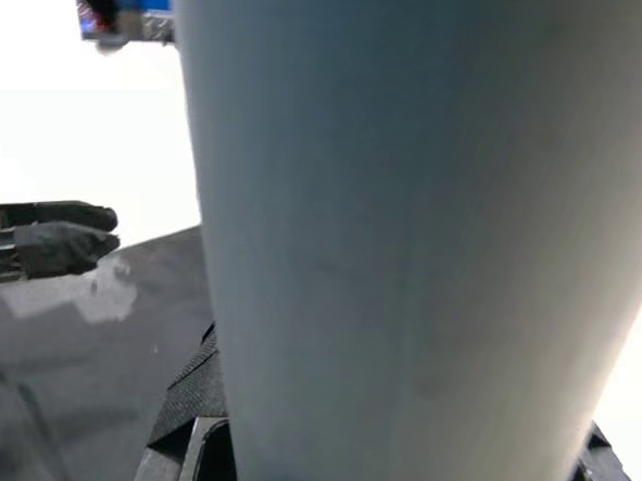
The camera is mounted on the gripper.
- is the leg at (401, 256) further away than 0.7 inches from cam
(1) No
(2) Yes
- 2
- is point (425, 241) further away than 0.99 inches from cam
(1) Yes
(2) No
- 1
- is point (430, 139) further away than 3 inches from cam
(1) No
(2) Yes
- 1
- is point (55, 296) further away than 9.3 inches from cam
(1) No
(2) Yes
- 2
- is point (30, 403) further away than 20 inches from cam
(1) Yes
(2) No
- 2
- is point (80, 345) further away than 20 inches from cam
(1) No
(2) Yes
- 1
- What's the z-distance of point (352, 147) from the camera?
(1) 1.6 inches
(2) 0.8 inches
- 1
